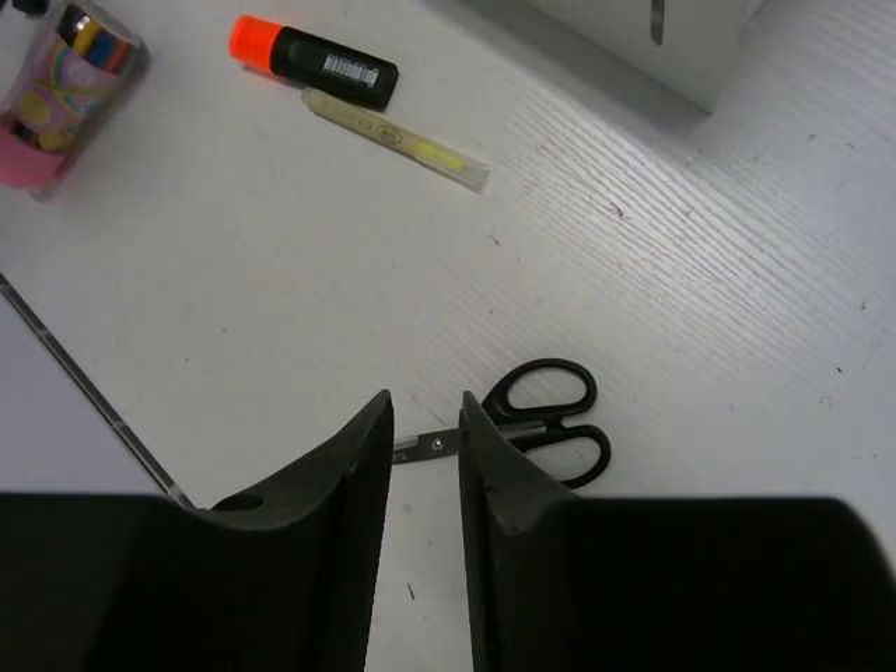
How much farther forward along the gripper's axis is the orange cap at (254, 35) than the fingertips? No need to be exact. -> About 25 cm
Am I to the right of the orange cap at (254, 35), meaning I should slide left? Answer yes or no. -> Yes
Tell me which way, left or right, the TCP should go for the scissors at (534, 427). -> Right
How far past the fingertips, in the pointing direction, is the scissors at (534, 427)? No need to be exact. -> About 6 cm
